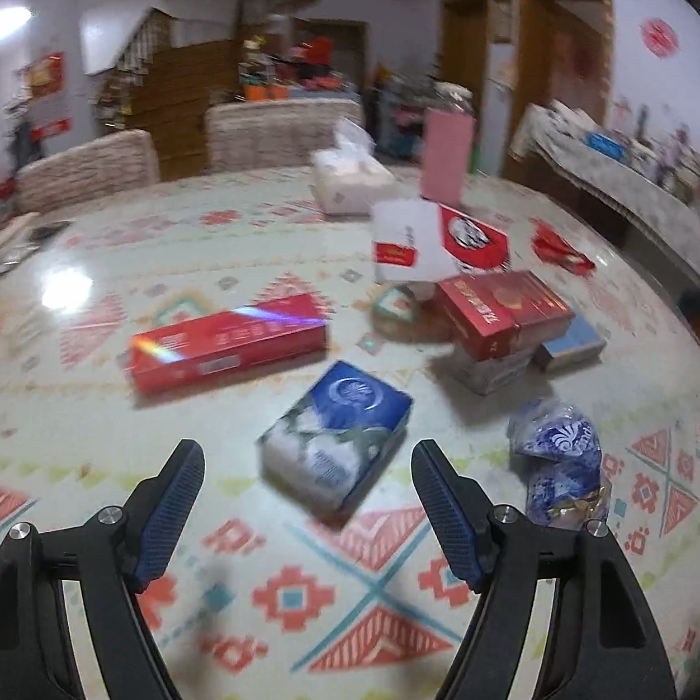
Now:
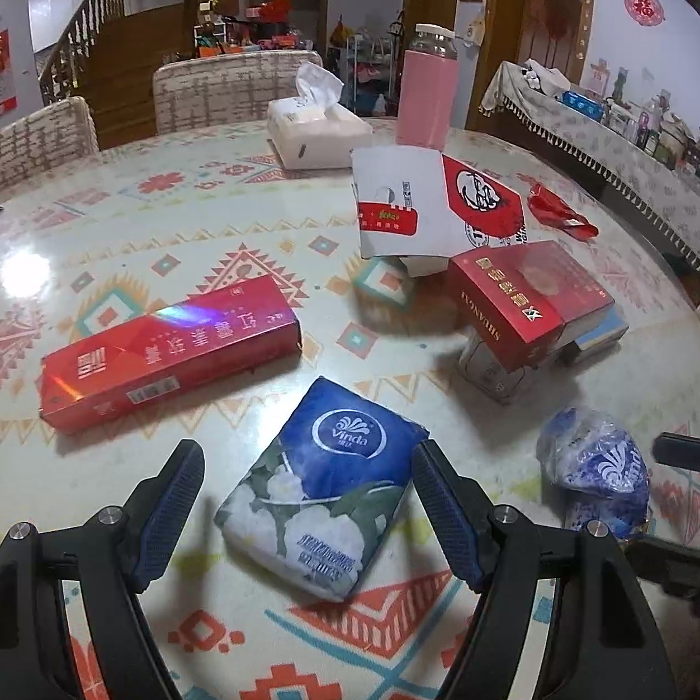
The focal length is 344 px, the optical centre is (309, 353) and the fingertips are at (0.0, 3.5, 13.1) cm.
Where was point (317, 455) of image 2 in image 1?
[331, 404]
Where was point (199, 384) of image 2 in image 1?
[253, 365]
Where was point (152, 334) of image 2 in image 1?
[220, 326]
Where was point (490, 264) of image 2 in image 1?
[464, 285]
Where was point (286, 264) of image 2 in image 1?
[321, 289]
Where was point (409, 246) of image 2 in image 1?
[410, 275]
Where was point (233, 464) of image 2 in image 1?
[274, 414]
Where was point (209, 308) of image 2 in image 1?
[262, 311]
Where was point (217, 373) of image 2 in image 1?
[266, 357]
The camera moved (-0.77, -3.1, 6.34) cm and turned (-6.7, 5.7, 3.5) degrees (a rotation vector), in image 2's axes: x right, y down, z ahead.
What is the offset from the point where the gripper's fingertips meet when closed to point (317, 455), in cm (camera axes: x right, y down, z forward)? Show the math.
Same point in image 1: (331, 404)
Lens distortion: small
With the camera's turn undone = (331, 404) rotated by (6.7, -5.7, -3.5) degrees = (298, 363)
Shift in y = 363 − 455 = -92 px
Pixels from centre = 363 − 353 = 10 px
Depth = (focal length × move down − pixels from centre × move ahead) / shift = (344 × (-3.1) − 10 × 6.34) / (-92) = (-1066.4 − 63.4) / (-92) = -1129.8 / (-92) = 12.3 cm
Right of the camera ≈ 0.3 cm
Down from the camera ≈ 3.8 cm
From the fingertips = (right, down, depth) − fingertips = (0.3, 3.8, 12.3) − (0.0, 3.5, 13.1) = (0.3, 0.3, -0.8) cm
Between the fingers? yes
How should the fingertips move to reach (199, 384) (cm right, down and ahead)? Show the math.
Same point in image 1: (253, 365)
Lens distortion: small
With the camera's turn undone = (253, 365) rotated by (6.7, -5.7, -3.5) degrees = (217, 329)
Shift in y = 329 − 384 = -55 px
Pixels from centre = 329 − 353 = -24 px
Depth = (focal length × move down − pixels from centre × move ahead) / shift = (344 × (-3.1) − (-24) × 6.34) / (-55) = (-1066.4 − (-152.16)) / (-55) = -914.24 / (-55) = 16.6 cm
Right of the camera ≈ -5.5 cm
Down from the camera ≈ 1.6 cm
From the fingertips = (right, down, depth) − fingertips = (-5.5, 1.6, 16.6) − (0.0, 3.5, 13.1) = (-5.5, -1.9, 3.5) cm
Between the fingers? no
